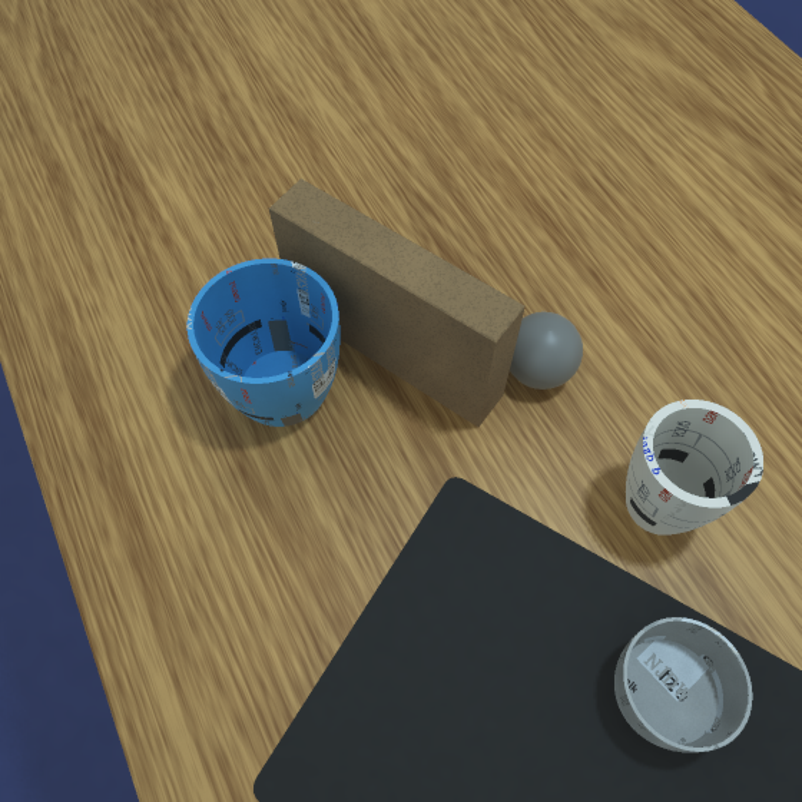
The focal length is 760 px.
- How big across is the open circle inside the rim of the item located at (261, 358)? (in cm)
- 8 centimeters.
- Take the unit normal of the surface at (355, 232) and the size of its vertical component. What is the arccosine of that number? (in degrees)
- 0°.
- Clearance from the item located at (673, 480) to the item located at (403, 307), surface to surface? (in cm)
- 8 centimeters.
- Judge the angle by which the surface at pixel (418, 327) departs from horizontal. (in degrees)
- 90°.
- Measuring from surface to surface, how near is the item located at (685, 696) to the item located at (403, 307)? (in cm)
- 15 centimeters.
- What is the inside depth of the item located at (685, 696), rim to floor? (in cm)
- 3 centimeters.
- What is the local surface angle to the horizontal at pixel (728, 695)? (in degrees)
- 82°.
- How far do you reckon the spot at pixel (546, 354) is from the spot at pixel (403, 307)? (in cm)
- 9 centimeters.
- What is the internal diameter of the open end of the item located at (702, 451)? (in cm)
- 5 centimeters.
